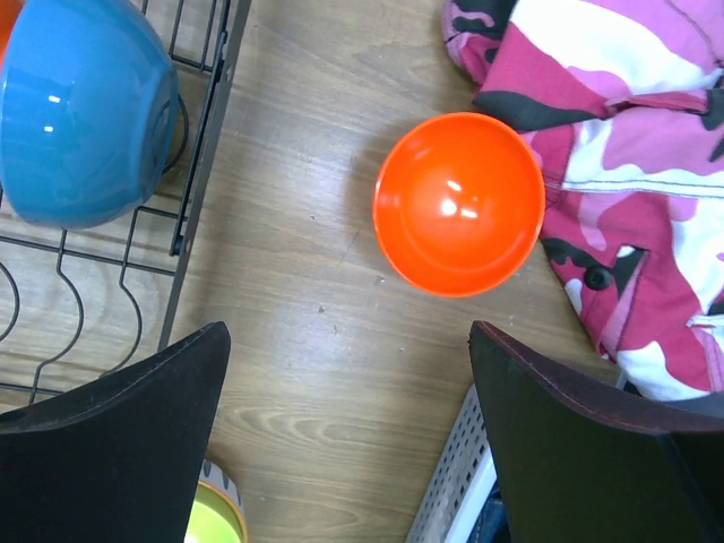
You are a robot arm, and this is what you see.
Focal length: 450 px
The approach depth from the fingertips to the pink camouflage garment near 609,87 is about 0.189 m.
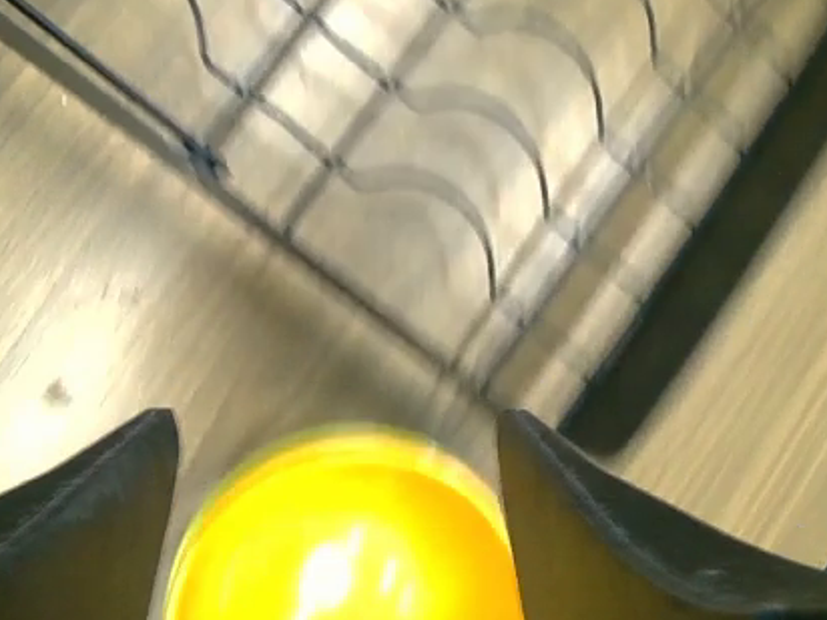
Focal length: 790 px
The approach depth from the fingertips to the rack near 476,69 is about 0.186 m.
